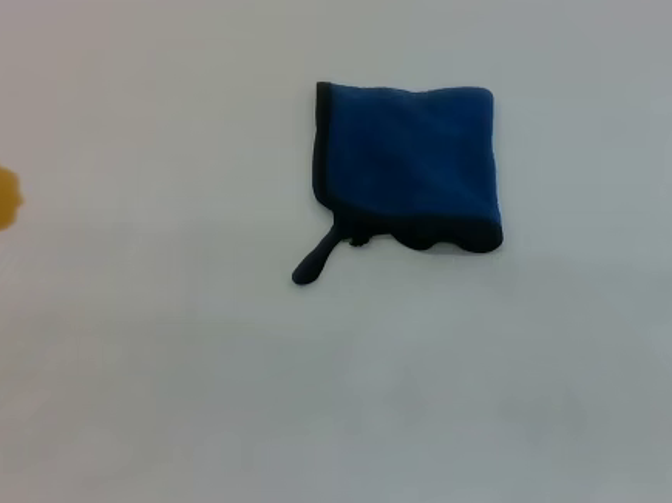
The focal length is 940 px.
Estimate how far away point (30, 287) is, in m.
0.537
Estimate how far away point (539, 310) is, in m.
0.543
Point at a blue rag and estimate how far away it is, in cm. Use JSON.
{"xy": [402, 162], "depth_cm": 57.3}
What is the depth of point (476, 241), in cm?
55.8
